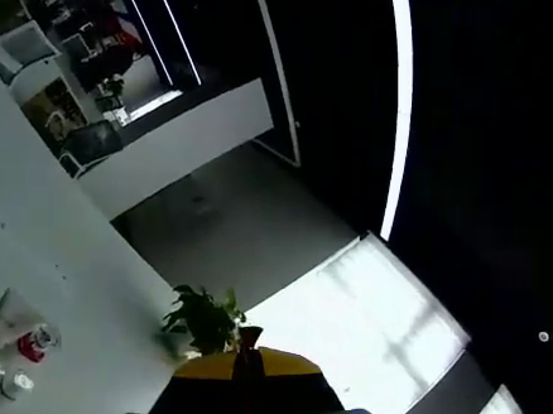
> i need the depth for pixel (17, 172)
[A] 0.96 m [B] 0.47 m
[B] 0.47 m
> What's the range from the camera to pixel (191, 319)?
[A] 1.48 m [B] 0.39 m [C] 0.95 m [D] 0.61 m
[C] 0.95 m
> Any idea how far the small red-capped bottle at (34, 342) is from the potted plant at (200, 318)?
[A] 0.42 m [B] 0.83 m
[B] 0.83 m
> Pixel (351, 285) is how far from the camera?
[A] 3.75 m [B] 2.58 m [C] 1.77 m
[B] 2.58 m
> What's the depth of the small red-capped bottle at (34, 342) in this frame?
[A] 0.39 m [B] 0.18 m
[B] 0.18 m
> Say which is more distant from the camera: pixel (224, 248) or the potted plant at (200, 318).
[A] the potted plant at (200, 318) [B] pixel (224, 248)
[B] pixel (224, 248)
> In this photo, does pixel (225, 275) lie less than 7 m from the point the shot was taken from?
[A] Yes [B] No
[A] Yes
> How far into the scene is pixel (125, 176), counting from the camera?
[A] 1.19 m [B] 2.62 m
[B] 2.62 m
